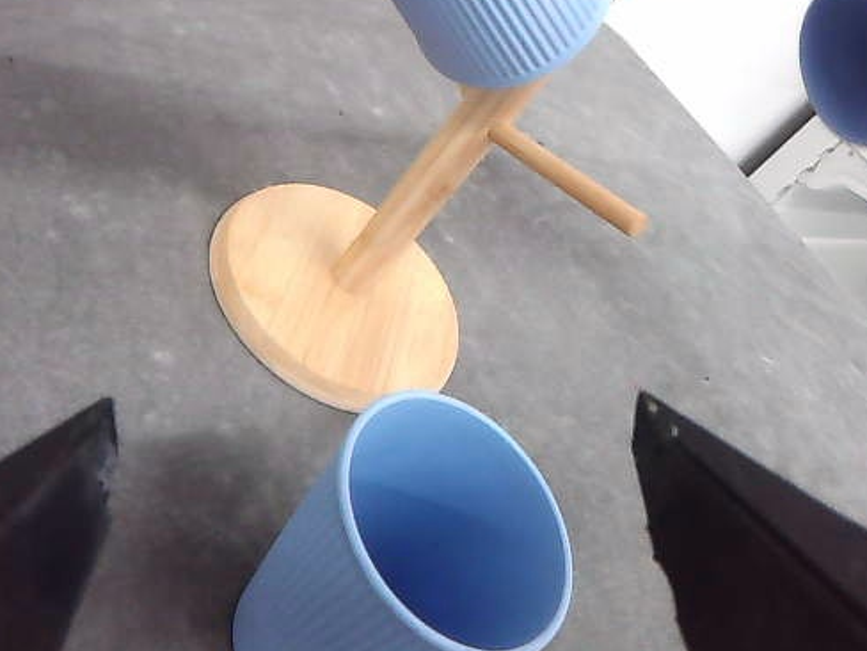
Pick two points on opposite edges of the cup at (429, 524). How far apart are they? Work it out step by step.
Actual size: about 9.0 cm
Edges: (288, 524), (562, 524)
Size in pixels = 562 - 288 = 274 px
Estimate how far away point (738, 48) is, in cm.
142.6
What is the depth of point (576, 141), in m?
0.79
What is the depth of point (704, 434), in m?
0.11
